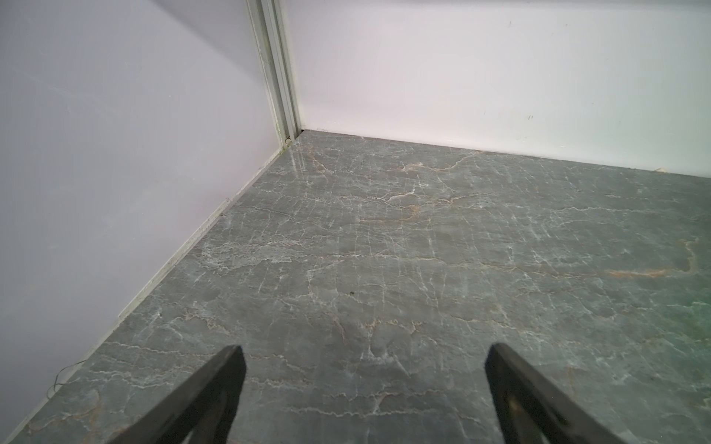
- Please give distance of the spot at pixel <476, 102> from the spot at pixel <183, 85>.
A. 0.232 meters
B. 0.647 meters
C. 0.139 meters
D. 0.388 meters
- D.
- How far from the spot at pixel <480, 321> is the spot at pixel <217, 245>?
A. 0.404 meters
B. 0.173 meters
C. 0.264 meters
D. 0.113 meters
- C.
- I need to know: is the spot at pixel <118, 418> over 0.4 meters from the camera?
A. No
B. Yes
- A.
